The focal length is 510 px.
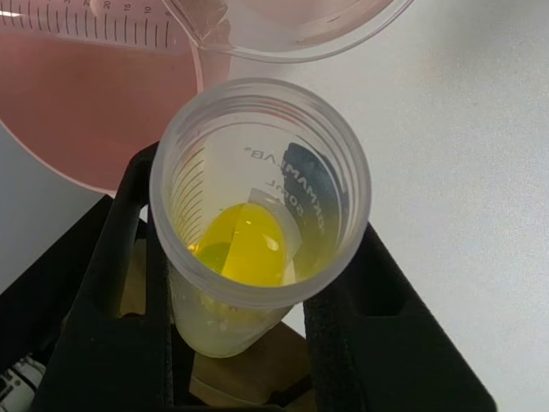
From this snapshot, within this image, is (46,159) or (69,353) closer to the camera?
(69,353)

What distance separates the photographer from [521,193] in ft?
0.821

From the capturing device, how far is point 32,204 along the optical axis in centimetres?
60.8

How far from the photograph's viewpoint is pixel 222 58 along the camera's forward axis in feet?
0.640

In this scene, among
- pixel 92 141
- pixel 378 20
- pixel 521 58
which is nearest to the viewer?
pixel 378 20

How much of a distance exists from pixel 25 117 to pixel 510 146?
0.238 meters

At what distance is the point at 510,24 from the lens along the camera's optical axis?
0.207 m

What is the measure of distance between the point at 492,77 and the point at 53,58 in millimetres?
219

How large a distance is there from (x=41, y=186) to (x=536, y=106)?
54.5 centimetres

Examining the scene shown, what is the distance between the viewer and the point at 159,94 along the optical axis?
0.903 feet

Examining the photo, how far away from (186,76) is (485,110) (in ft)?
0.469

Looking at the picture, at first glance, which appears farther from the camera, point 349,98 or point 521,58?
point 349,98

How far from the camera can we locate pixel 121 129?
10.72 inches

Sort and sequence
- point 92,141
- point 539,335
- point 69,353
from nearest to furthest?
point 69,353, point 92,141, point 539,335

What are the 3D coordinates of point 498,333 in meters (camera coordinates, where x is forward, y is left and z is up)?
(0.309, -0.121, -0.070)

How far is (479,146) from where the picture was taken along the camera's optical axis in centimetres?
24.4

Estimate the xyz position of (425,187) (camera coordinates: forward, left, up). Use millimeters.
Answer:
(269, -73, 10)

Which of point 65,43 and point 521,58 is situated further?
point 65,43

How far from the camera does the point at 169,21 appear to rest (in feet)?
0.730

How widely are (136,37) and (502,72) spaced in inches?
6.15

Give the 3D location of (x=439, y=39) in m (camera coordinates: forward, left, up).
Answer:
(0.221, -0.067, 0.069)

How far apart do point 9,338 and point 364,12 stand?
0.850m

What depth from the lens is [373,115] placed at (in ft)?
0.838
